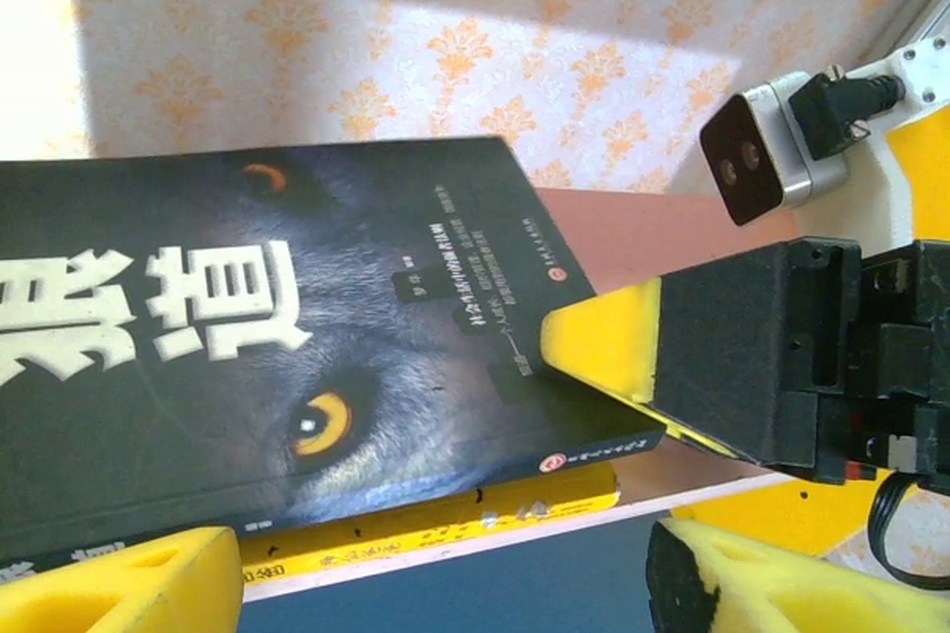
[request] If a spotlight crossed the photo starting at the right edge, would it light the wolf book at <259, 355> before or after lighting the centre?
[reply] After.
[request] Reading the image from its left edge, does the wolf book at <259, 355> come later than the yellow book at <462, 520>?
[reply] No.
